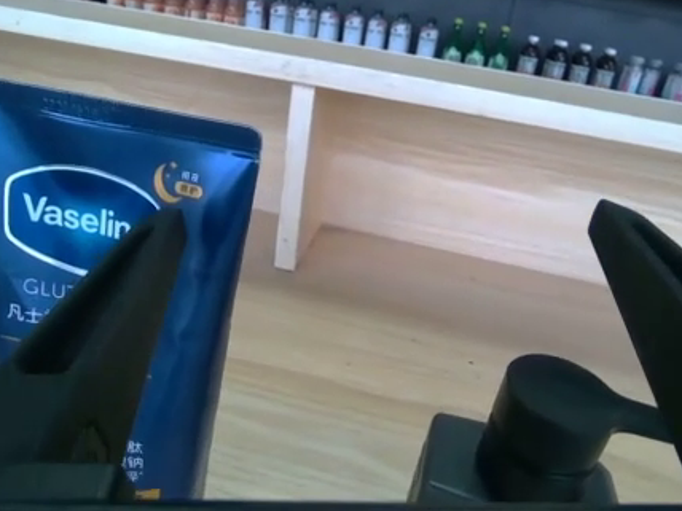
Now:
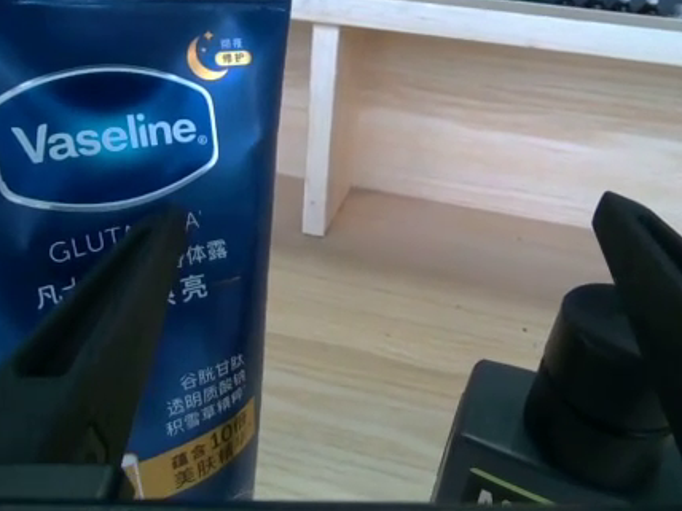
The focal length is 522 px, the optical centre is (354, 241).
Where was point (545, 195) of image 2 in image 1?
[498, 238]
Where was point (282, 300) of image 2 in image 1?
[255, 330]
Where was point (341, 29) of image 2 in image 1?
[317, 89]
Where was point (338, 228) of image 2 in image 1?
[308, 263]
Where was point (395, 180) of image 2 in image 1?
[363, 220]
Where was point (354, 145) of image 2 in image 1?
[326, 186]
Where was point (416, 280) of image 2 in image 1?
[378, 315]
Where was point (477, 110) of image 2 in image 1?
[438, 160]
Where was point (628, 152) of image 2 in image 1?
[571, 203]
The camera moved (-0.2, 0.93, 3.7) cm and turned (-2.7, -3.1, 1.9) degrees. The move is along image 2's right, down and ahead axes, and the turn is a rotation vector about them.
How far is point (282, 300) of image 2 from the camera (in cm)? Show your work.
Match in image 1: (255, 330)
Lens distortion: small
Without the rotation = (255, 330) rotated by (2.7, 3.1, -1.9) degrees = (287, 307)
Disparity in y = 307 - 300 = 7 px, too small to triangulate
Depth by eye: about 33.3 cm
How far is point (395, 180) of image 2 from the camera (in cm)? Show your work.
Match in image 1: (363, 220)
Lens distortion: small
Without the rotation = (363, 220) rotated by (2.7, 3.1, -1.9) degrees = (390, 194)
Disparity in y = 194 - 180 = 14 px
Pixels from centre = 194 - 241 = -47 px
Depth = (focal length * move down - pixels from centre * move ahead) / disparity = (522 * 0.93 - (-47) * 3.7) / 14 = (485.46 - (-173.9)) / 14 = 659.36 / 14 = 47.1 cm
